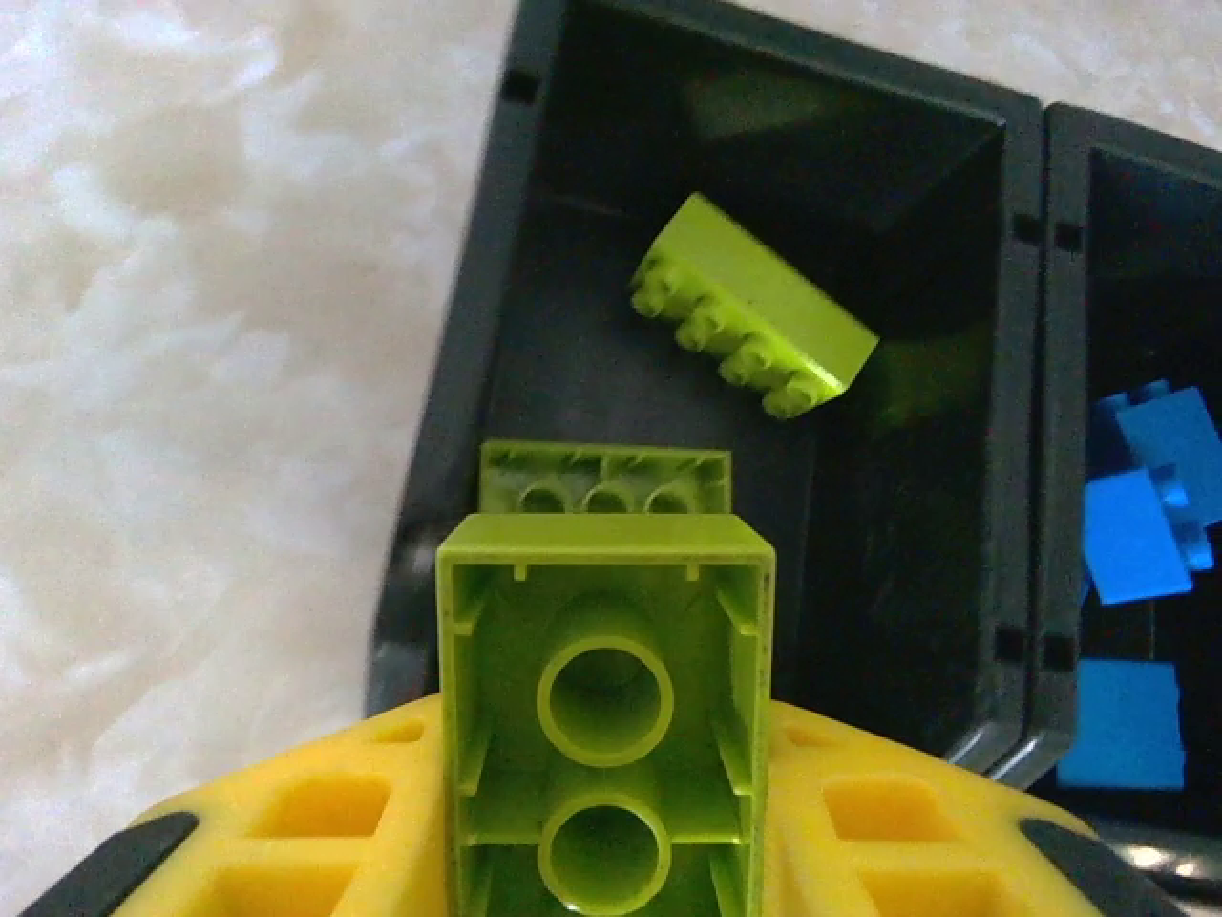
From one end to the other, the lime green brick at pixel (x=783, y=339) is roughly 6.2 cm.
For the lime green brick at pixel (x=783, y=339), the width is 3.2 cm.
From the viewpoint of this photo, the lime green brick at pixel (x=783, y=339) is 19.6 cm away.
